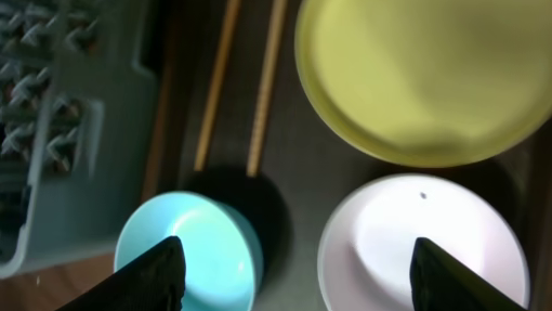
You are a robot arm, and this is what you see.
**Question:** How far is the surface at (x=97, y=169) to the surface at (x=340, y=285)?
A. 30.6 cm
B. 44.9 cm
C. 20.8 cm
D. 66.0 cm
**Answer:** C

**Question:** I want to know how far the surface at (x=278, y=156) is from the surface at (x=199, y=216).
A. 8.4 cm
B. 5.6 cm
**Answer:** A

**Question:** Say whether the surface at (x=199, y=216) is located less than 20 cm from the camera that shot this.
A. Yes
B. No
**Answer:** B

**Question:** When you look at this picture and think about how far things are from the camera, which would you say is nearer, the surface at (x=340, y=285) or the surface at (x=22, y=301)?
A. the surface at (x=340, y=285)
B. the surface at (x=22, y=301)
**Answer:** A

